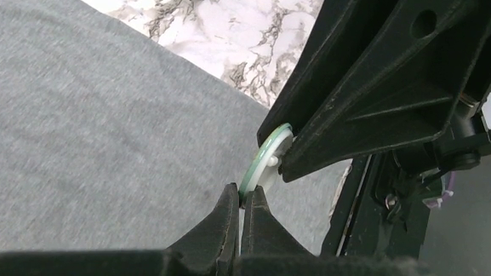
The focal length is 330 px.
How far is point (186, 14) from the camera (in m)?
0.434
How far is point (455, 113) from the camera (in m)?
0.417
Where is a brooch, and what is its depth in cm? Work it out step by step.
Position in the image: (267, 157)
Edge pixels: (251, 191), (289, 124)
Apparent size = √((289 - 251)² + (191 - 124)²) = 77 px
Physical size ≈ 3.4 cm
Distance = focal length × physical size / apparent size = 330 × 3.4 / 77 = 14.6 cm
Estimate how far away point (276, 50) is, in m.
0.490
